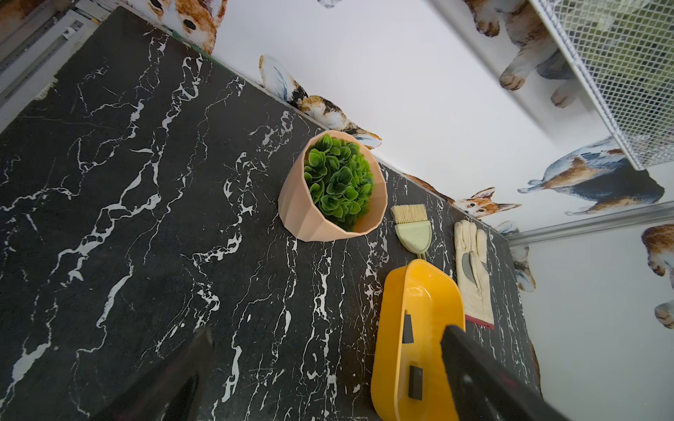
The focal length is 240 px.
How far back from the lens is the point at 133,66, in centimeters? approximately 31.9 centimeters
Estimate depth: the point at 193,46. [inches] approximately 15.6 inches
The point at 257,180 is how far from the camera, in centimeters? approximately 36.8 centimeters
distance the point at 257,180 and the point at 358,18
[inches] approximately 10.5 inches
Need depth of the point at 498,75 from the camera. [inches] approximately 14.9 inches
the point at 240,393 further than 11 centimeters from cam yes
